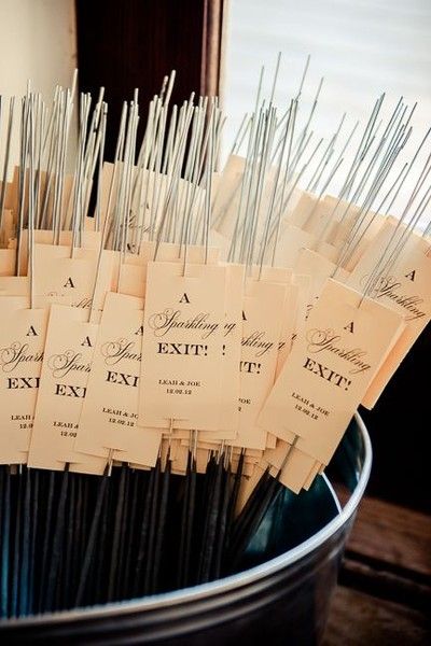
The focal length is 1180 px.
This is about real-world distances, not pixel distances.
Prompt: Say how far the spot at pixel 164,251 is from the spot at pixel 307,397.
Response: approximately 11.5cm

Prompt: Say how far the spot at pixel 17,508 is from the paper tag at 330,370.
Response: approximately 18.8cm

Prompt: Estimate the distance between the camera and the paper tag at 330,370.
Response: approximately 63.9cm

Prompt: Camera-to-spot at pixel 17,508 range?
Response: approximately 65.2cm

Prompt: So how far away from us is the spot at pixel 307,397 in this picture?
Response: approximately 64.3cm

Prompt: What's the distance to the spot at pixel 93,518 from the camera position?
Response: approximately 65.7cm

